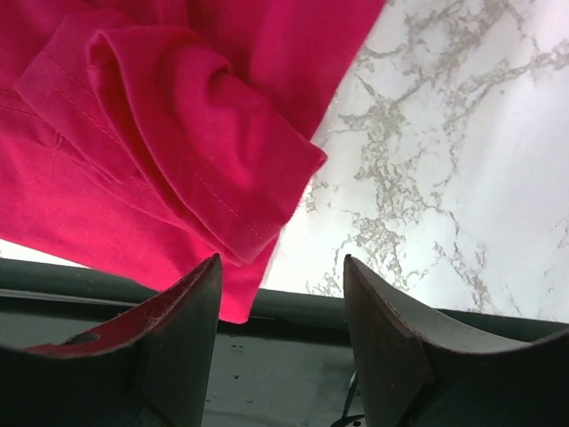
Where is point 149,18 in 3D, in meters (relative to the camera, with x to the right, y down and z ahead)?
(-0.059, -0.085, 0.163)

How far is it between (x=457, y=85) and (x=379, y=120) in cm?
4.2

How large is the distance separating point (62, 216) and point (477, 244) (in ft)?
0.776

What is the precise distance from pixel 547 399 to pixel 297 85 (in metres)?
0.162

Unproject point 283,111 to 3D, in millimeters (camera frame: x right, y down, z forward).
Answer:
(0, -49, 181)

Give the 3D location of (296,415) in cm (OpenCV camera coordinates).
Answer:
(0.9, 15.3, 28.2)

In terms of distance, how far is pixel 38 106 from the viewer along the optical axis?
0.470 feet

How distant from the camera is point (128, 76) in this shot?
12.6 cm

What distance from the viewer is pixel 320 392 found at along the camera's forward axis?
10.74 inches

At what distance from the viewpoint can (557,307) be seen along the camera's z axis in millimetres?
254

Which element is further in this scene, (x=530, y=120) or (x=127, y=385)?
(x=530, y=120)

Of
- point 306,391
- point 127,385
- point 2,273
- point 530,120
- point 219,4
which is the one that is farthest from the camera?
point 306,391

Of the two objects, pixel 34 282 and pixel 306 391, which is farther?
pixel 306 391

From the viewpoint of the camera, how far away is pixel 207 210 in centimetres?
15.5

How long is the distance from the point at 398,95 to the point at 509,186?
8.8cm

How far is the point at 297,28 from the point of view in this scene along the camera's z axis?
0.547 ft

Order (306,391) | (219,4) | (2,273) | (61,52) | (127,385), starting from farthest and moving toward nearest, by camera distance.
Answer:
(306,391)
(2,273)
(219,4)
(61,52)
(127,385)

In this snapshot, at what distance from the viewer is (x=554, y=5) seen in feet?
0.569

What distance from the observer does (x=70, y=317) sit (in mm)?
239

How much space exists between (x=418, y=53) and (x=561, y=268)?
0.563 feet

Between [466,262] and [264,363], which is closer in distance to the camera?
[466,262]

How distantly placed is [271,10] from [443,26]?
0.082m

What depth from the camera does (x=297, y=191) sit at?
0.168 metres
